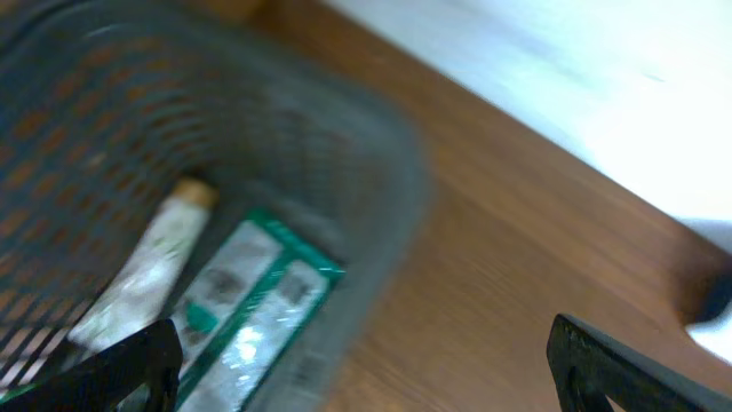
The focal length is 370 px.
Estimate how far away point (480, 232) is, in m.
0.508
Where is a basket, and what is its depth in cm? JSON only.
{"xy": [151, 96], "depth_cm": 33.3}
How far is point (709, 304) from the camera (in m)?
0.486
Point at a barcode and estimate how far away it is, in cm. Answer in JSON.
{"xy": [293, 287], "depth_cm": 43.5}
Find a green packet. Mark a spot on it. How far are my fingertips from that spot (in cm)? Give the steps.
Where the fingertips would meet: pixel (363, 338), depth ≈ 9.5 cm
Green packet: pixel (257, 291), depth ≈ 43.2 cm
Ahead = object depth − fingertip depth = 43.2 − 9.5 = 33.7 cm
Right of the fingertips ≈ -12.6 cm
Down from the fingertips ≈ 6.5 cm
Distance = √(ahead² + right² + down²) = √(33.7² + (-12.6)² + 6.5²) = 36.6 cm
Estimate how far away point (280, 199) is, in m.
0.469
